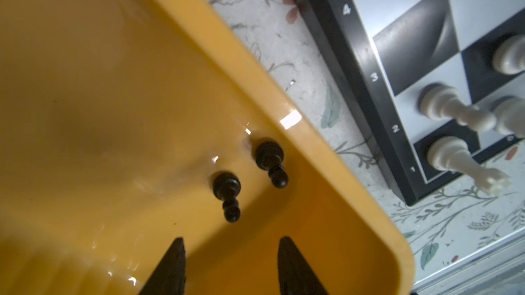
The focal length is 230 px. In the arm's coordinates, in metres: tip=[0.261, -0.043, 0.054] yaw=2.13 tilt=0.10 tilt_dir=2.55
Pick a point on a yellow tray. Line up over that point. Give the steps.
Yellow tray: at (46, 92)
Spot straight below the gripper: (225, 212)
Offset right in the image ≈ -0.076 m
Offset up in the image ≈ 0.054 m
Image right, in the arm's axes = (cos(yaw), sin(yaw)) = (cos(2.13), sin(2.13)) = (-0.531, 0.848)
Image up, in the arm's axes = (-sin(yaw), cos(yaw)) = (-0.848, -0.531)
Move = offset right × image right + offset up × image up = -0.076 × (-0.531, 0.848) + 0.054 × (-0.848, -0.531) = (-0.005, -0.093) m
Goal = tip + move = (0.261, -0.043) + (-0.005, -0.093) = (0.256, -0.136) m
Distance to move = √((-0.005)² + (-0.093)²) = 0.093 m
Lined up before the move (within 0.02 m)? 0.093 ≥ 0.02, so no
